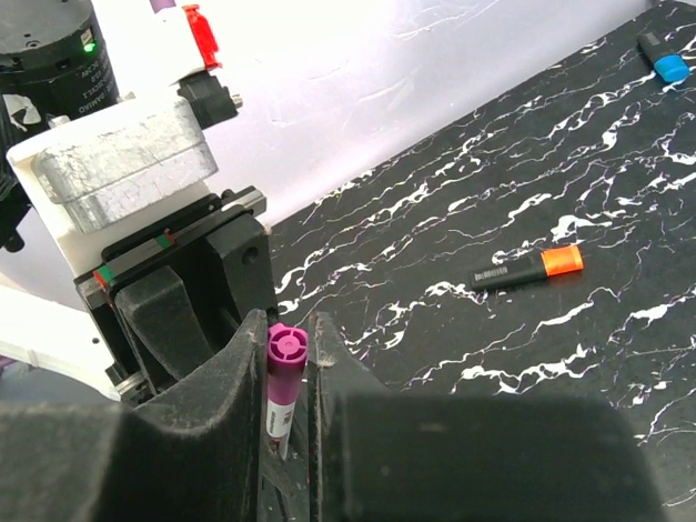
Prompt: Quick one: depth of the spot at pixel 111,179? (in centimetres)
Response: Looks like 11.8 centimetres.

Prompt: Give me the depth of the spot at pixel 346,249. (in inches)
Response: 24.6 inches from the camera.

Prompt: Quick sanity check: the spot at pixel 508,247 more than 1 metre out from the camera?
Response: nope

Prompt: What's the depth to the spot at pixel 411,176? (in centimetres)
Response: Depth: 66.7 centimetres.

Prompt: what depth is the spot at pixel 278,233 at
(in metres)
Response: Somewhere near 0.695 metres.

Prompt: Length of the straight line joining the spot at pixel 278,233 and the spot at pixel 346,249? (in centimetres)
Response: Somewhere around 12.5 centimetres.

